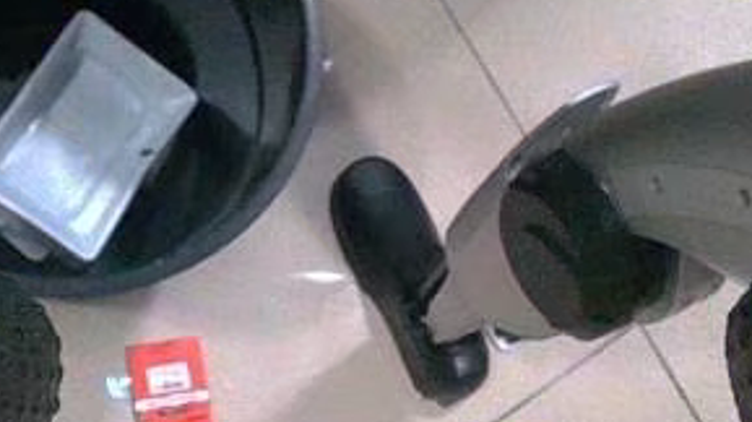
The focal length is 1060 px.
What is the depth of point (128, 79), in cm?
69.2
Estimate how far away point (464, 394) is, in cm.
73.1
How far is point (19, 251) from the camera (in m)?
0.675
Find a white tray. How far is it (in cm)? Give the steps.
Pixel: (76, 134)
Endpoints: (17, 222), (143, 54)
Span in the image = √((143 - 17)² + (222 - 54)²) = 210 px
Real span ≈ 13.7 cm
Distance = focal length × real span / span in the image = 1060 × 13.7 / 210 = 69.2 cm
